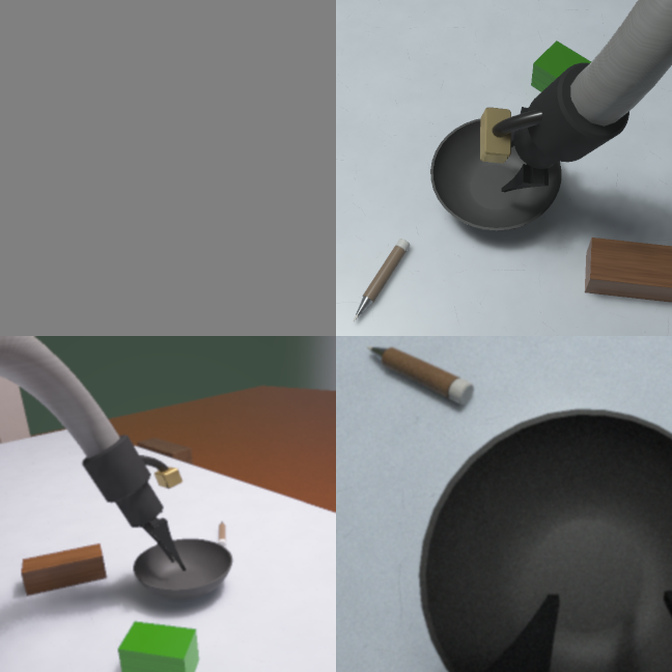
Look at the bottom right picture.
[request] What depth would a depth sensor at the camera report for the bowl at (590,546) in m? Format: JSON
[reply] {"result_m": 0.145}
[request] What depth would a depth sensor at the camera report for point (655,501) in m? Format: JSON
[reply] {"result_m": 0.137}
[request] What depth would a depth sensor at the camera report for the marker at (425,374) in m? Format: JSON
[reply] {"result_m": 0.166}
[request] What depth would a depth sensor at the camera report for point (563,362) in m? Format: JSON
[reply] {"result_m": 0.176}
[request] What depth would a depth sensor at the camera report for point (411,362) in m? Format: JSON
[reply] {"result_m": 0.169}
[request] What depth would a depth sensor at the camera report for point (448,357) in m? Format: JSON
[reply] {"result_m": 0.184}
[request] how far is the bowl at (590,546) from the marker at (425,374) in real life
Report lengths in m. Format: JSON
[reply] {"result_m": 0.144}
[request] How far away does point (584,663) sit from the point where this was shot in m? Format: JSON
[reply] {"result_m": 0.128}
